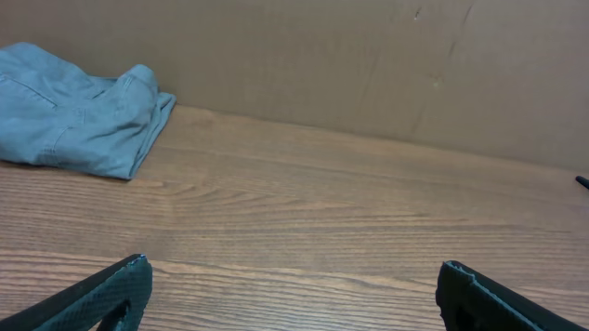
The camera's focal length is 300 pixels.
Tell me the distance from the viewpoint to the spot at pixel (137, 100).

The depth of the spot at pixel (137, 100) is 43.8 centimetres.

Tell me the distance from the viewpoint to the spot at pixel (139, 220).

The depth of the spot at pixel (139, 220) is 32.1 centimetres.

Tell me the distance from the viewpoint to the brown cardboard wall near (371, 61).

The depth of the brown cardboard wall near (371, 61) is 57.3 centimetres.

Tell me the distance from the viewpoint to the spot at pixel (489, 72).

The depth of the spot at pixel (489, 72) is 60.8 centimetres.

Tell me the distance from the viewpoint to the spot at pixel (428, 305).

The depth of the spot at pixel (428, 305) is 30.5 centimetres.

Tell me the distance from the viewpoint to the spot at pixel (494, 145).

The depth of the spot at pixel (494, 145) is 70.8 centimetres.

